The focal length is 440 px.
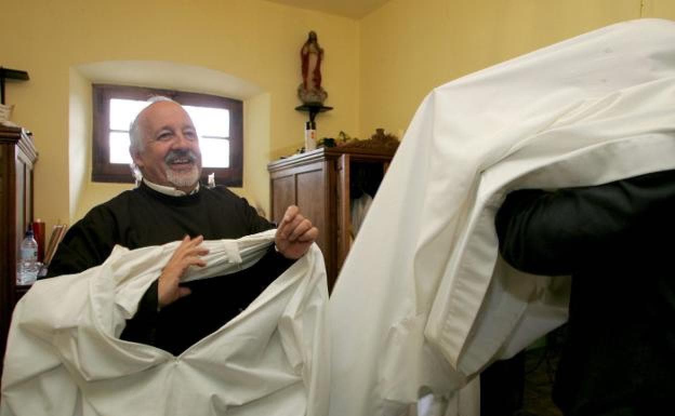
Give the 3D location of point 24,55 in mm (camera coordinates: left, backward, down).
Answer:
(1756, -2445, -855)

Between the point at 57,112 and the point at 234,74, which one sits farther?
the point at 234,74

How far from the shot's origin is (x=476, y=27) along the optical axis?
2377 mm

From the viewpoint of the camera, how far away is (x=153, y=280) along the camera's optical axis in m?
1.09

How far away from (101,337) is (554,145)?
37.9 inches

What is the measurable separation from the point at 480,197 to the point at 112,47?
106 inches

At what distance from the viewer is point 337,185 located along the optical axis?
2.50 metres

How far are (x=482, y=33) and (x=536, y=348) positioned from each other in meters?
1.68

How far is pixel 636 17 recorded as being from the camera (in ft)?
5.65

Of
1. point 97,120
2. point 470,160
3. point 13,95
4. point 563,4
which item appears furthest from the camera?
point 97,120

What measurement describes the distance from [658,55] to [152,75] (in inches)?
117

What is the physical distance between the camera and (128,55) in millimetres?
2689

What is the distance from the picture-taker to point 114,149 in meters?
3.01

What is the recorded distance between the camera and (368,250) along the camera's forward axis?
3.34 feet

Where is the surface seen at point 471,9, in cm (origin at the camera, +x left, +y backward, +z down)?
(-74, -241, -110)

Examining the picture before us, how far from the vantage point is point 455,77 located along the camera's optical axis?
2.51m

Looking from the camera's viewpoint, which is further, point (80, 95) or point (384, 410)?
point (80, 95)

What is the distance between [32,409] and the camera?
957 mm

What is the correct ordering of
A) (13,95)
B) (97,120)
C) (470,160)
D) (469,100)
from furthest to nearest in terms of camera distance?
(97,120)
(13,95)
(469,100)
(470,160)

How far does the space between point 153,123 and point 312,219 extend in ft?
4.14

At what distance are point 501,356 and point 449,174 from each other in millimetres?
527

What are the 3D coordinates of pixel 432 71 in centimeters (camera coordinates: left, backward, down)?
(-58, -267, -84)

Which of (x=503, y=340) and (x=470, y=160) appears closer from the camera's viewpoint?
(x=470, y=160)
